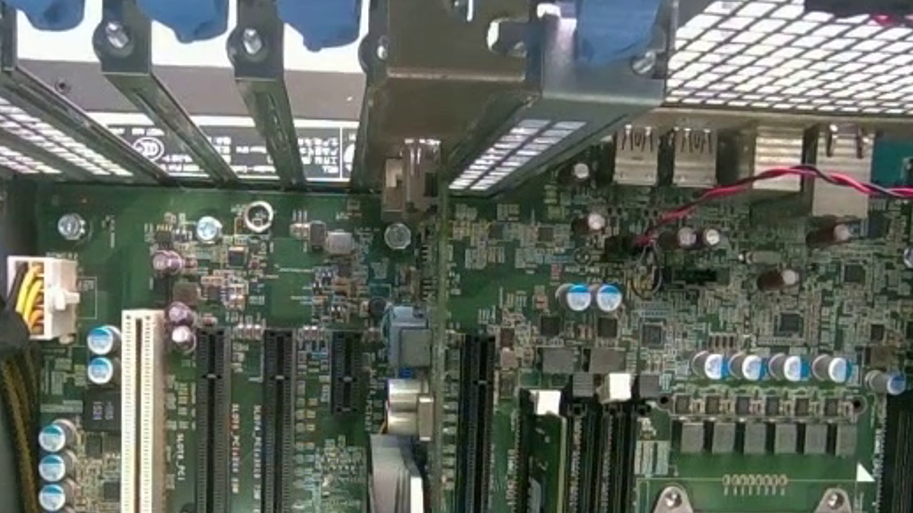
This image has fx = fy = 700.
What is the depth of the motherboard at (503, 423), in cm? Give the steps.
Physical size ≈ 27.8 cm
Endpoints: (43, 387), (912, 456)
Size in the image = √((912 - 43)² + (456 - 387)²) = 872 px
Distance from the camera = focal length × physical size / size in the image = 700 × 27.8 / 872 = 22.3 cm
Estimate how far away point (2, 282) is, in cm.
19.3
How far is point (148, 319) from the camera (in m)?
0.200
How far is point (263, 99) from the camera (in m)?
0.119
